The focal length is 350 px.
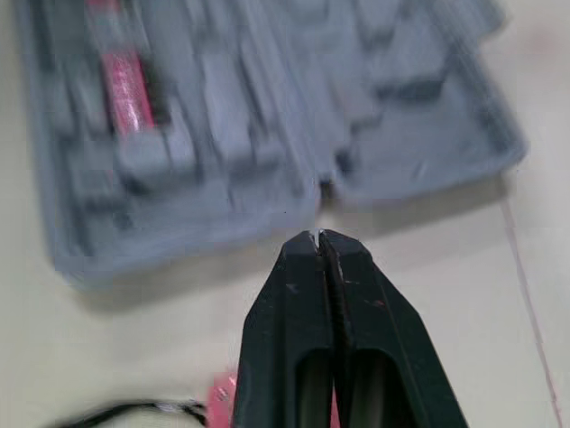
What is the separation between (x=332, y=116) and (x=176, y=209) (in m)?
0.106

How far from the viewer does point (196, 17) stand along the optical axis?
213 mm

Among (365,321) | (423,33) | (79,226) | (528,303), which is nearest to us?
(365,321)

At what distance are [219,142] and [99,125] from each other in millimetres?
62

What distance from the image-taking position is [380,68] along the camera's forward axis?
8.82 inches

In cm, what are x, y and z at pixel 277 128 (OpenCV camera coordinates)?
(-0.4, -4.7, 19.6)

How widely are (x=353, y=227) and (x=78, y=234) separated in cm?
13.7

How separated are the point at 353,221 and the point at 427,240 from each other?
45mm

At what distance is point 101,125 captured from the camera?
0.180 metres

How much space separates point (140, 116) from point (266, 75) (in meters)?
0.075

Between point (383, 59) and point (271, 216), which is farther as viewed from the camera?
point (383, 59)

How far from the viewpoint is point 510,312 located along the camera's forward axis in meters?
0.195

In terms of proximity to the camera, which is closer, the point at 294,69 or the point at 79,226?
the point at 79,226

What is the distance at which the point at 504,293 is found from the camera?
198 mm

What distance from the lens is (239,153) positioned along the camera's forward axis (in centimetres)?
18.5

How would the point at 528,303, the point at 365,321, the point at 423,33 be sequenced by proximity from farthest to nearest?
the point at 423,33 → the point at 528,303 → the point at 365,321

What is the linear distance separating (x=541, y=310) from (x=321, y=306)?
19.8cm

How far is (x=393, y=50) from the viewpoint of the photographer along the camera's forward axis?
9.04 inches

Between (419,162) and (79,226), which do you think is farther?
(419,162)

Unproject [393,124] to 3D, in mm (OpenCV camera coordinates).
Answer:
(67, -55, 217)

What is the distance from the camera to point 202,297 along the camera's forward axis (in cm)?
16.7

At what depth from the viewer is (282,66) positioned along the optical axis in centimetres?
21.4

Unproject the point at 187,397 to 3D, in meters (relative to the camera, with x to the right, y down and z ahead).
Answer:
(-0.043, 0.080, 0.153)
